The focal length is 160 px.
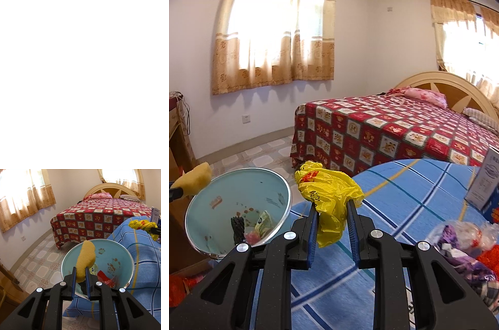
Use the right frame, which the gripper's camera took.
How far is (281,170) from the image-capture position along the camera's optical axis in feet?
4.349

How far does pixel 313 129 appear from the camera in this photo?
0.988m

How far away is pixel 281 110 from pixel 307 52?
0.803m

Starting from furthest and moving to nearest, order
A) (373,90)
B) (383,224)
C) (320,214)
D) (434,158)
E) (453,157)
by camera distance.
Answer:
(373,90) > (434,158) > (453,157) > (383,224) > (320,214)

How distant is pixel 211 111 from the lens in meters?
1.136

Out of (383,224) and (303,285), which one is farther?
(383,224)

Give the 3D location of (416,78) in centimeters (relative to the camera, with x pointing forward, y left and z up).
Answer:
(195.8, -130.4, 138.2)

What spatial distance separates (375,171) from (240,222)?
348 mm

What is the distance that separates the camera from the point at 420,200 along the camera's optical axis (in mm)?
246

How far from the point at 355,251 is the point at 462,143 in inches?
28.78

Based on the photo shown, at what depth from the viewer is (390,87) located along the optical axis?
93.53 inches

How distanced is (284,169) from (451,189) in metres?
1.282

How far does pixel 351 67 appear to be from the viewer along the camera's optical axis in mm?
2168

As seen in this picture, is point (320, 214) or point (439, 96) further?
point (439, 96)

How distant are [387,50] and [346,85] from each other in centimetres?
105.4

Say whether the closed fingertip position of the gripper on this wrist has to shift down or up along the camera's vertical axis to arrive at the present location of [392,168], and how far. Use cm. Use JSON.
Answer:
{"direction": "up", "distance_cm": 3.0}

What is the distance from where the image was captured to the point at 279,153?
5.170 ft

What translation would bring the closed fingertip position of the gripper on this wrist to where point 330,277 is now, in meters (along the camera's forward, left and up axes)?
(0.006, 0.001, -0.081)

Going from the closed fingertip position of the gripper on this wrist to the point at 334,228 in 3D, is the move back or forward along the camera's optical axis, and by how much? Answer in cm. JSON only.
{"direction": "back", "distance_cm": 2.0}

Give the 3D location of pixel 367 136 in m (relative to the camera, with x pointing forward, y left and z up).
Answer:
(0.700, -0.152, 0.132)

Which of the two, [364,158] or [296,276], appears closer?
[296,276]

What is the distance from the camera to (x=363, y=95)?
106.12 inches

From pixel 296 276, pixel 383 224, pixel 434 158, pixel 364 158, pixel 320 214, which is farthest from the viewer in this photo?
pixel 364 158

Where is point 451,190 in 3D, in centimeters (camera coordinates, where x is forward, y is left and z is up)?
(26.9, -26.0, -5.5)

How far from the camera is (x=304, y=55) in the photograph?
1467 mm

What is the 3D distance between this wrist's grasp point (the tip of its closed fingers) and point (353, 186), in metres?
0.027

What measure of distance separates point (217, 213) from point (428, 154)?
68.8cm
